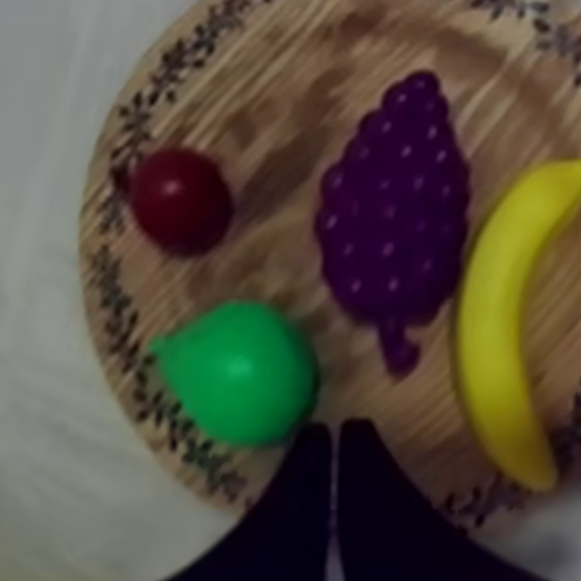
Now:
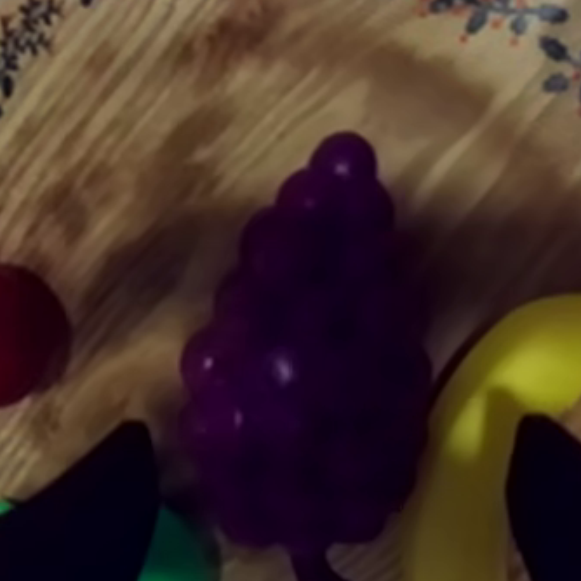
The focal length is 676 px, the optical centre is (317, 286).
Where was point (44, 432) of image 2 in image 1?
[198, 287]
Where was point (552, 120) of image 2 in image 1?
[542, 67]
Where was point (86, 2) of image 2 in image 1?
[267, 0]
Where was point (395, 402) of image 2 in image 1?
[448, 199]
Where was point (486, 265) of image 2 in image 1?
[506, 154]
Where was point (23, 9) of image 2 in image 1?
[225, 2]
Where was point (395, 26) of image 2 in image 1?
[451, 16]
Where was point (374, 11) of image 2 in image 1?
[439, 8]
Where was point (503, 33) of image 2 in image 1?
[512, 19]
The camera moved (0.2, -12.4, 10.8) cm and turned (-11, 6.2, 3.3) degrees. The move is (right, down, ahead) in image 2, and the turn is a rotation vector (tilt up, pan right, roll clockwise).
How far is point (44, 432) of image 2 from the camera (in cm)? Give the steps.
In image 1: (198, 287)
Lens distortion: too large to triangulate
Depth ≈ 24.4 cm
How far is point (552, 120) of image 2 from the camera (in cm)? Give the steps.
In image 1: (542, 67)
Lens distortion: too large to triangulate
Depth ≈ 18.6 cm
